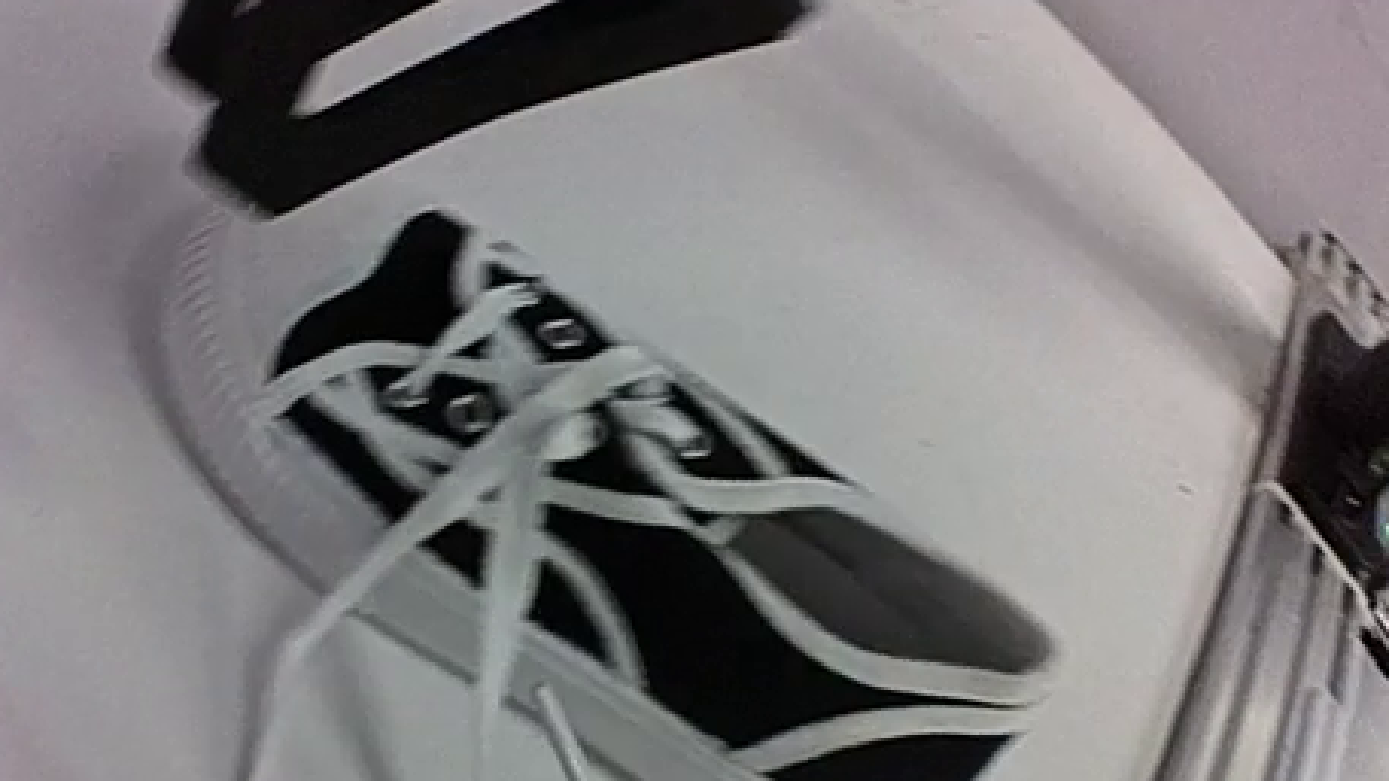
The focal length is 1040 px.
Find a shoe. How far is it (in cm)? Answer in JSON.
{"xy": [791, 676], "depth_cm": 22.0}
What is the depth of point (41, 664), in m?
0.21
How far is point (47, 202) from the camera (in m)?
0.25
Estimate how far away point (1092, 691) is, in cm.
34.7
